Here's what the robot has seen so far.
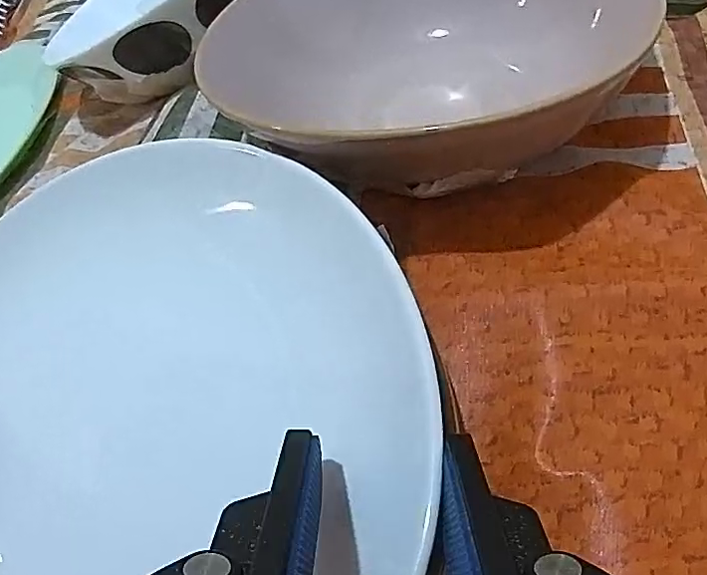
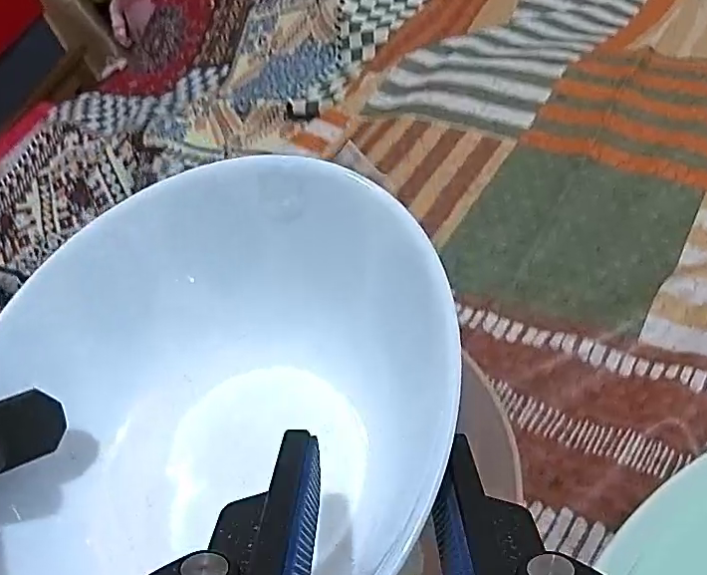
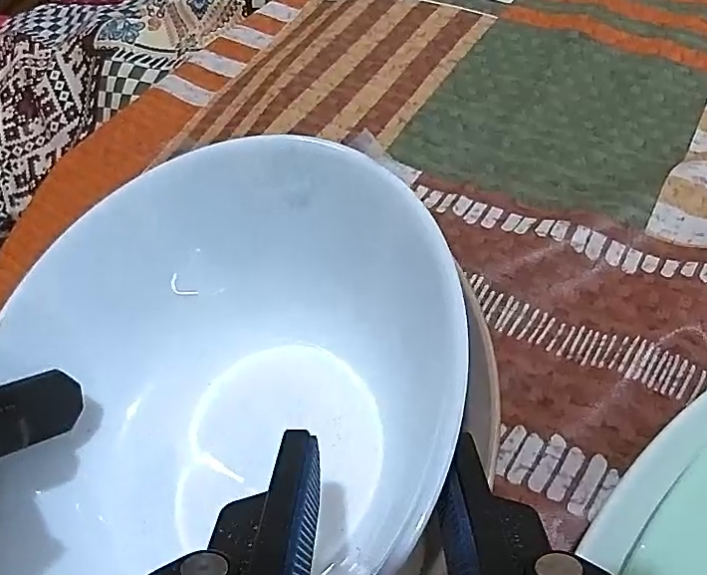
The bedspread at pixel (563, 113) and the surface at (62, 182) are 10.2 in apart.
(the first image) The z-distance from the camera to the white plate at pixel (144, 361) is 6.5 in.
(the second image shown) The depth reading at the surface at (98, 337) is 6.9 in.
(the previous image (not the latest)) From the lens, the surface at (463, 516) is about 3.4 in away.
